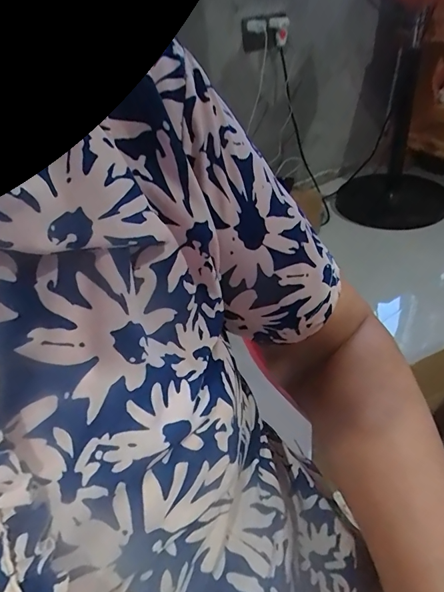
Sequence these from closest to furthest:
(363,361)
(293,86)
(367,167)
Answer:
(363,361)
(293,86)
(367,167)

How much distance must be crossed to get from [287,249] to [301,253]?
13 mm

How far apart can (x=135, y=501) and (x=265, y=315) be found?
12.8cm

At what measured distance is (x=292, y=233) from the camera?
24.1 cm

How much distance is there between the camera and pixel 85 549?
0.491ft

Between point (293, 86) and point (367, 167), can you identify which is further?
point (367, 167)

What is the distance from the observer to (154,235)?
0.171m

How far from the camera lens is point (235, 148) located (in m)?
0.213

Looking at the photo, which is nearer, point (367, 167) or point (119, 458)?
point (119, 458)

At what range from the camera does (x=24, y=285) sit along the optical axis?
0.147 m

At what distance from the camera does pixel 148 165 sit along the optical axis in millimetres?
183

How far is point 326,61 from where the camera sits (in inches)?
52.96

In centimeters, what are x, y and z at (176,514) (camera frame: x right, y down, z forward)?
(-2.0, 9.6, 17.6)

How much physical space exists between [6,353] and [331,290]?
0.189 m

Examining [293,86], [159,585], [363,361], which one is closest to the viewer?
[159,585]

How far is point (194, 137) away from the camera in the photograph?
192mm

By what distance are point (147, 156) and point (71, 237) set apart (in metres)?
0.059

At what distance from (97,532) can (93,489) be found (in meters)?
0.020

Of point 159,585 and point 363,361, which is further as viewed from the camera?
point 363,361

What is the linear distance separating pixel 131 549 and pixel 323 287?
0.574 ft

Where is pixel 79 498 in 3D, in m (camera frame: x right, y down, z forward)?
(-0.052, 0.073, 0.145)

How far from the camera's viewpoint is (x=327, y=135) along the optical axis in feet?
4.909

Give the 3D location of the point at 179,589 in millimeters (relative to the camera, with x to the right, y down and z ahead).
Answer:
(-20, 137, 187)
